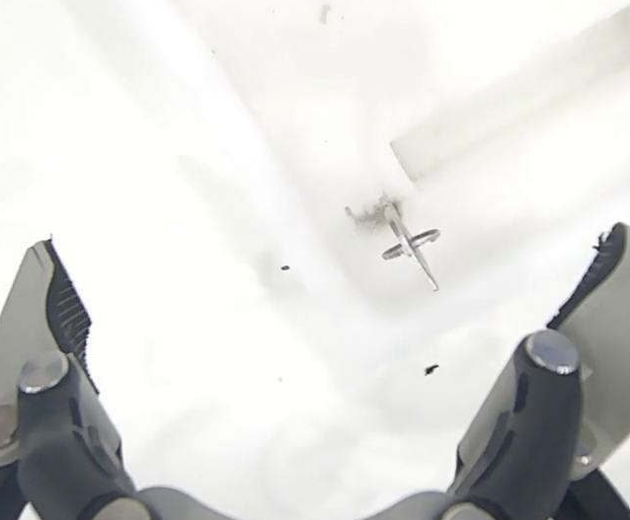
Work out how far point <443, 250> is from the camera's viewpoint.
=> 0.186 m
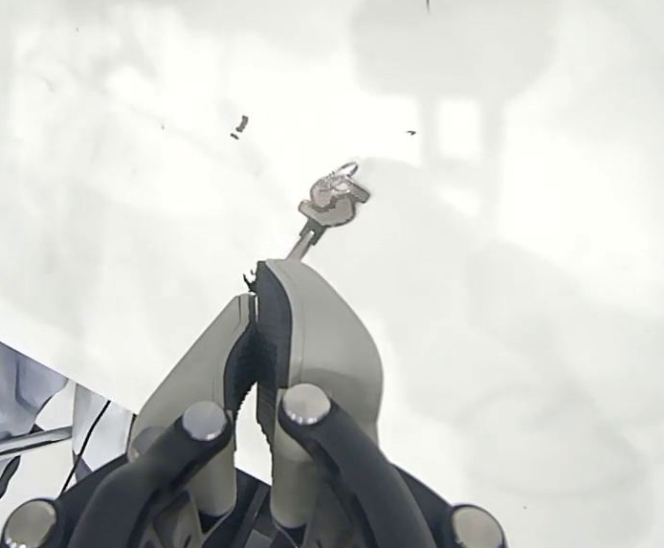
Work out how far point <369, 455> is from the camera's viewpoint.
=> 0.077 m
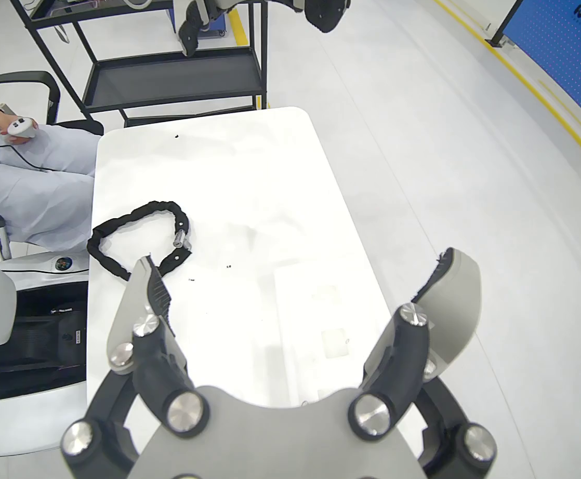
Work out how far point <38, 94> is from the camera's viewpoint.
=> 1.572 m
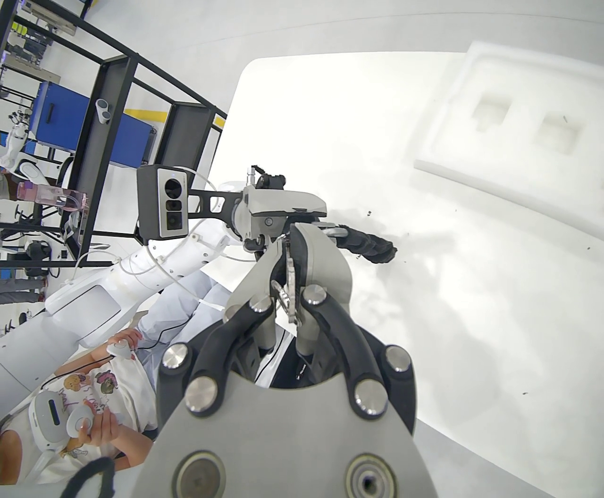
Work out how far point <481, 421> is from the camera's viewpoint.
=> 0.308 m
